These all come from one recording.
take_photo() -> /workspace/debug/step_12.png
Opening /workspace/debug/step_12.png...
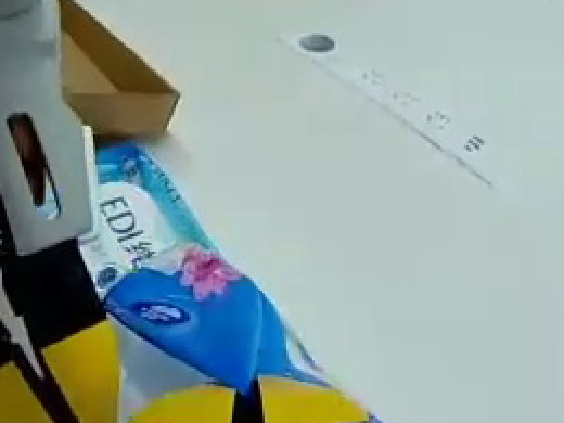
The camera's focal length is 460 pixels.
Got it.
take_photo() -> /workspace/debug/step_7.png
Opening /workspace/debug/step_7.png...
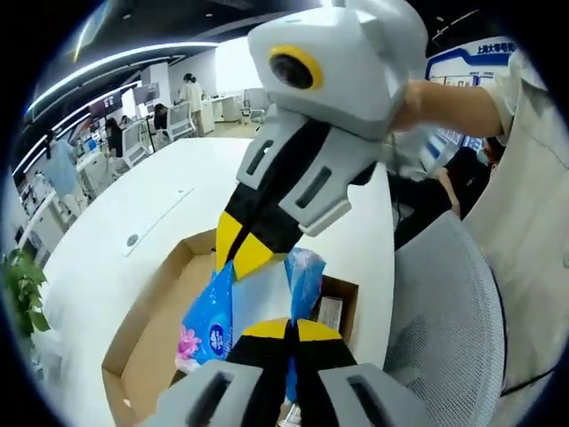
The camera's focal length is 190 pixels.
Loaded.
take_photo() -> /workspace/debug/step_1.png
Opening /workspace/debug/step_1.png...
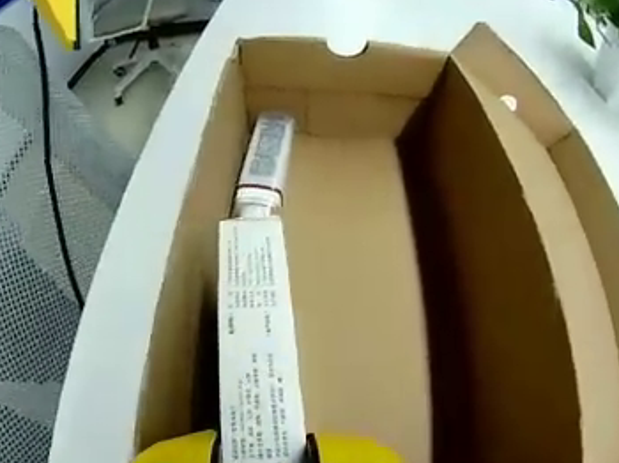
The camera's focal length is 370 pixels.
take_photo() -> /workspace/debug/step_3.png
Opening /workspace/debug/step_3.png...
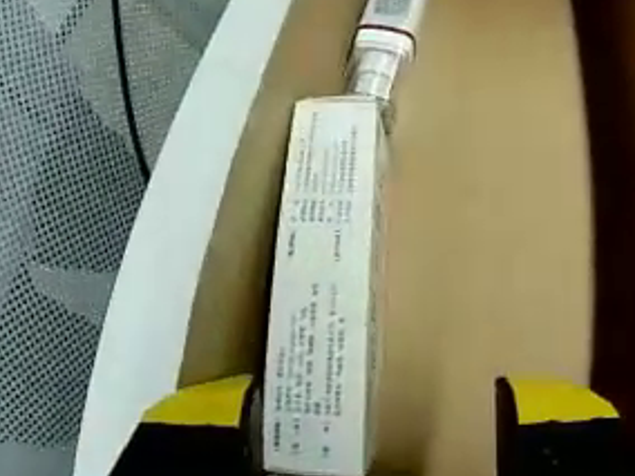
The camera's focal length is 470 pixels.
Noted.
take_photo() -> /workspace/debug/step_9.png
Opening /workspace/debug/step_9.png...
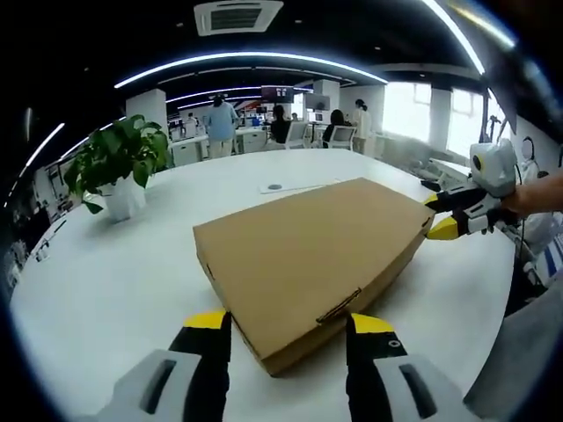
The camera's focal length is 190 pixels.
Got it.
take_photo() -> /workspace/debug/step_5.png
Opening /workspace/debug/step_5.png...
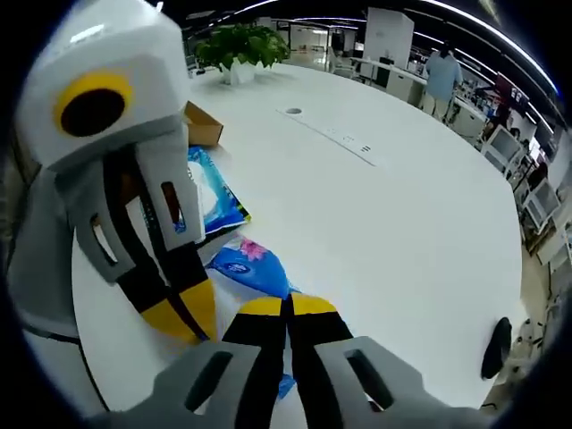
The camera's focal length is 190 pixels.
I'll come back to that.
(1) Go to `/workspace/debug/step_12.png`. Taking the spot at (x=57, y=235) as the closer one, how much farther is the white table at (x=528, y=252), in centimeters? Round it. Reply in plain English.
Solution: My estimate is 22 centimetres.
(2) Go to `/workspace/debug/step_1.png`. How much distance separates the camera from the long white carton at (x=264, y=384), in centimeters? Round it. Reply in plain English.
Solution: 12 centimetres, roughly.
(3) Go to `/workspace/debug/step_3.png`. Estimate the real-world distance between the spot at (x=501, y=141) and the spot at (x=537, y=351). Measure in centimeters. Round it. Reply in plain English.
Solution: About 10 centimetres apart.
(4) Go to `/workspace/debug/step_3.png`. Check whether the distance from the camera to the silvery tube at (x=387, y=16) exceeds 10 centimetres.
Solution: yes
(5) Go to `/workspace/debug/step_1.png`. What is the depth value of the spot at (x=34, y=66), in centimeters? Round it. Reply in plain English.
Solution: 19 centimetres or so.
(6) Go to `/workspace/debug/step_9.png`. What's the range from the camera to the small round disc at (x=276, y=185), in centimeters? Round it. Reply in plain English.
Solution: The depth is 53 centimetres.
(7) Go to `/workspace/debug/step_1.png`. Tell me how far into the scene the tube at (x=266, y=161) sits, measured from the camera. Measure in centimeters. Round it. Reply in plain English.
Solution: Its depth is about 24 centimetres.
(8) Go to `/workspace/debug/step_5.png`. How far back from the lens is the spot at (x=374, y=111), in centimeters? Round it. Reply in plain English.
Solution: Maybe 47 centimetres.
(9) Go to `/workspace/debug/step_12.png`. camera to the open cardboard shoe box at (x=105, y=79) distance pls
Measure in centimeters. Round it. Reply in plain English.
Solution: Looks like 41 centimetres.
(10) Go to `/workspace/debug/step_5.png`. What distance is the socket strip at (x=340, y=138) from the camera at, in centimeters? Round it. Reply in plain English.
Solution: The camera is 34 centimetres from the socket strip at (x=340, y=138).
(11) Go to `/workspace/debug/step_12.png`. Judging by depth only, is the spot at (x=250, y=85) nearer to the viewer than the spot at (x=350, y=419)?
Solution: no
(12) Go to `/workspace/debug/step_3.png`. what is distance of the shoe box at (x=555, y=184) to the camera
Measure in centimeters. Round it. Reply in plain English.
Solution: Maybe 19 centimetres.
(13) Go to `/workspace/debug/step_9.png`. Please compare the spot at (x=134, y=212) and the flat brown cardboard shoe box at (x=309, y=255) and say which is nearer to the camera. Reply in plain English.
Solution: It's the flat brown cardboard shoe box at (x=309, y=255).
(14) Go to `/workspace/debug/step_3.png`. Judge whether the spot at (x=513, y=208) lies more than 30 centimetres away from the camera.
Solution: no
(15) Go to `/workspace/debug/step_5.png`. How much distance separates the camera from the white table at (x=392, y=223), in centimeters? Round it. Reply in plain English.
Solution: 22 centimetres.
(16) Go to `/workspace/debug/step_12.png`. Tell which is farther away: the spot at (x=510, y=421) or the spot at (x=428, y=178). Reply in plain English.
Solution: My answer is the spot at (x=428, y=178).
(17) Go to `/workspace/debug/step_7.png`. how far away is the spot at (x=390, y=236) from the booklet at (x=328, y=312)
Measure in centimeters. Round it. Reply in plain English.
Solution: Straight line: 27 centimetres.
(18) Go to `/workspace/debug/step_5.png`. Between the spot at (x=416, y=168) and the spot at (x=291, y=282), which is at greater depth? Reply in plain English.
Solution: The spot at (x=416, y=168), it's more distant.
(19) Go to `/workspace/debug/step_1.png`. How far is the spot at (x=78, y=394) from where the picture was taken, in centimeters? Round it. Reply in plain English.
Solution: Maybe 17 centimetres.
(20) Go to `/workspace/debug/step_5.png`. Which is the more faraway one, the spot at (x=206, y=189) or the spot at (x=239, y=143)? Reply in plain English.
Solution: the spot at (x=239, y=143)
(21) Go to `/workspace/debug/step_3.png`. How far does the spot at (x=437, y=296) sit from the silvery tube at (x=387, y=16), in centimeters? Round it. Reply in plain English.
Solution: Straight line: 13 centimetres.
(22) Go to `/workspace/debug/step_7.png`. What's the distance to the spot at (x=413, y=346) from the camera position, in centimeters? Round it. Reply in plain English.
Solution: The spot at (x=413, y=346) sits about 21 centimetres away.
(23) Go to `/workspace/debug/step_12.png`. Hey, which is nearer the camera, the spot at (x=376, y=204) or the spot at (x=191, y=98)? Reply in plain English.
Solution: The spot at (x=376, y=204) sits closer.
